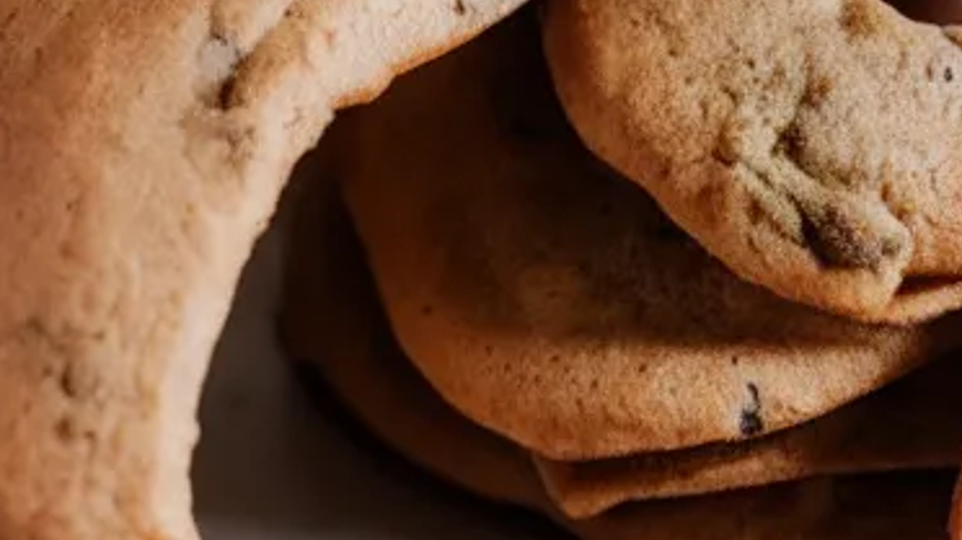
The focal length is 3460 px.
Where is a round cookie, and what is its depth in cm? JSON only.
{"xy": [583, 280], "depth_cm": 36.0}
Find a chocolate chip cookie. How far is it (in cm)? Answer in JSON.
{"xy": [634, 536], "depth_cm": 37.3}
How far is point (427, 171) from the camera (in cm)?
38.4
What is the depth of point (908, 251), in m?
0.336
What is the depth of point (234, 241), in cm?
31.8
